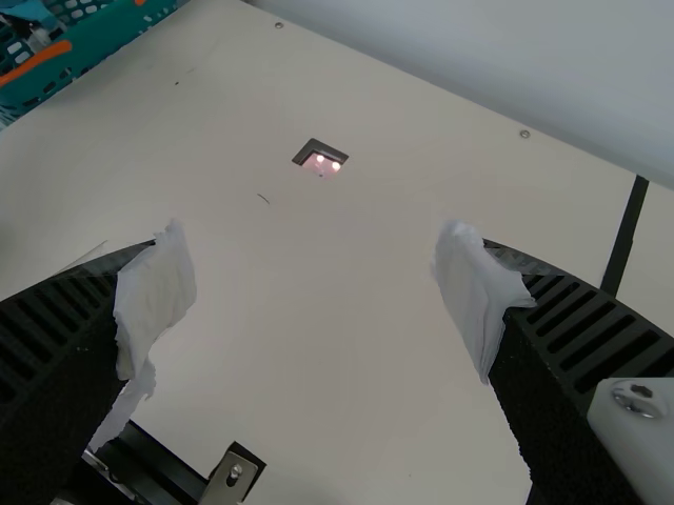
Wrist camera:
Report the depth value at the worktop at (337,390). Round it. The camera is 42 centimeters from the worktop at (337,390).
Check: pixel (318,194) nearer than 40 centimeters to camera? nope
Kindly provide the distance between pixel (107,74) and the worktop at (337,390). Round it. That's roughly 58 centimeters.
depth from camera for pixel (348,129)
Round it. Its depth is about 59 centimeters.
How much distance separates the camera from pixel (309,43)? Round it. 67 centimeters.
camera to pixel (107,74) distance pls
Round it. Somewhere near 62 centimeters.
